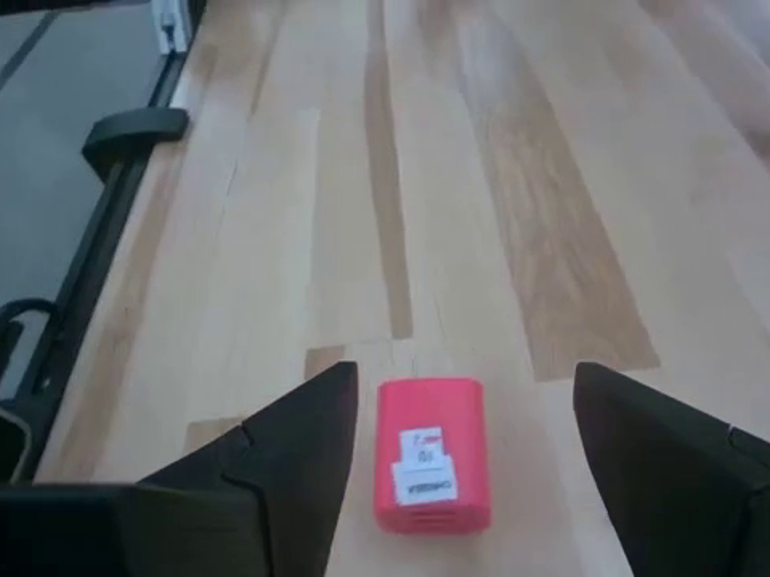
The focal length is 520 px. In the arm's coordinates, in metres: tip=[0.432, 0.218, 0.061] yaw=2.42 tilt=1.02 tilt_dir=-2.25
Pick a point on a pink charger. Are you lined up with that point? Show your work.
Pink charger: at (433, 494)
Where the gripper would land if lowered straight down: (468, 455)
Gap right in the picture: about -0.009 m
Gap up in the picture: about -0.011 m
Picture right, in the arm's axes = (cos(yaw), sin(yaw)) = (cos(2.42), sin(2.42)) = (-0.751, 0.661)
Picture up, in the arm's axes = (-sin(yaw), cos(yaw)) = (-0.661, -0.751)
Move = gap right * picture right + gap up * picture up = -0.009 * (-0.751, 0.661) + (-0.011) * (-0.661, -0.751) = (0.014, 0.002) m
Target = tip + move = (0.432, 0.218) + (0.014, 0.002) = (0.446, 0.220) m
Distance to move = sqrt(0.014^2 + 0.002^2) = 0.014 m
Lined up (within 0.02 m)? 0.014 < 0.02, so yes
